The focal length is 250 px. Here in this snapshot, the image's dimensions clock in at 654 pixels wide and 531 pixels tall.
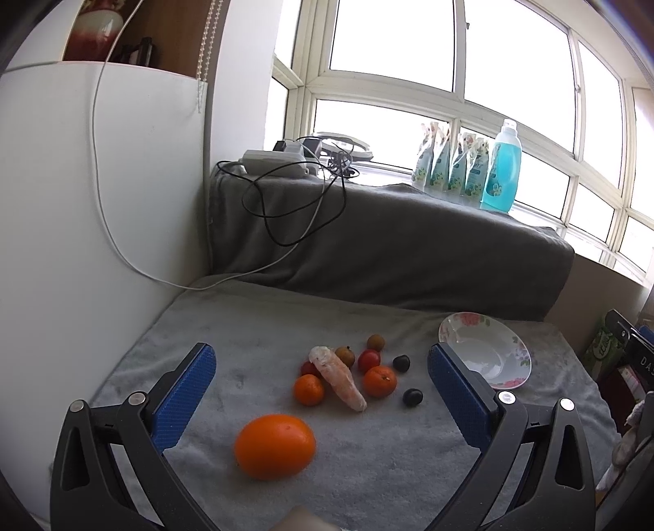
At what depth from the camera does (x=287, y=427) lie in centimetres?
18.6

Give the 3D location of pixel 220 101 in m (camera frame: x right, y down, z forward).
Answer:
(-0.201, -0.335, 0.384)

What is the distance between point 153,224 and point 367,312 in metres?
0.38

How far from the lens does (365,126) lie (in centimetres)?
103.4

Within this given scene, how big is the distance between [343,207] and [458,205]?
0.762 feet

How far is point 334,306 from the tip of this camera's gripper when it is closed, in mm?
304

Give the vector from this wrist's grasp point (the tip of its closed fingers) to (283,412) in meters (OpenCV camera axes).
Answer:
(-0.044, 0.124, 0.118)

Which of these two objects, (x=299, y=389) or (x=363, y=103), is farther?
(x=363, y=103)

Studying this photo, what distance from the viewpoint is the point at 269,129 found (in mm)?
845

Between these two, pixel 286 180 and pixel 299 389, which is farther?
pixel 286 180

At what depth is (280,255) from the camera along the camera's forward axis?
47.6cm

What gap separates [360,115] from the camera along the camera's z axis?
1.01m

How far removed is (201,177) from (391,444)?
0.52 metres

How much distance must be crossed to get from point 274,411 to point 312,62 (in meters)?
1.27

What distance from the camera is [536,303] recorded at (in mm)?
429

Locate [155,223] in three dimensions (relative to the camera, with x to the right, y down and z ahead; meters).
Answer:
(-0.256, -0.074, 0.319)

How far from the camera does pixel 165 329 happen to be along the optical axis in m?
0.33

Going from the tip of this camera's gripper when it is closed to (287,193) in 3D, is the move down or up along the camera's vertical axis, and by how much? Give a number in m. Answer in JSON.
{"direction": "up", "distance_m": 0.170}

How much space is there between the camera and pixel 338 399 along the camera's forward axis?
0.27 meters

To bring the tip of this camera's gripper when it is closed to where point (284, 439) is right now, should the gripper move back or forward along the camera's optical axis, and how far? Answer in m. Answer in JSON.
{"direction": "forward", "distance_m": 0.043}

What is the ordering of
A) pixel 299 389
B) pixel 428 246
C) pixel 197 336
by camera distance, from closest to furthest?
1. pixel 299 389
2. pixel 197 336
3. pixel 428 246

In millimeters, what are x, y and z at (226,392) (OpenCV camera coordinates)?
(-114, 144, 258)

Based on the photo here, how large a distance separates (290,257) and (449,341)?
32.1 centimetres

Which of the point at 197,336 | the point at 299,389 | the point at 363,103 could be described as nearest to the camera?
the point at 299,389

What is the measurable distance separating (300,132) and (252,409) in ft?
3.63

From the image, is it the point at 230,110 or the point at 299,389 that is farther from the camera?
the point at 230,110

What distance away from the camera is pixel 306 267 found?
47.9 centimetres
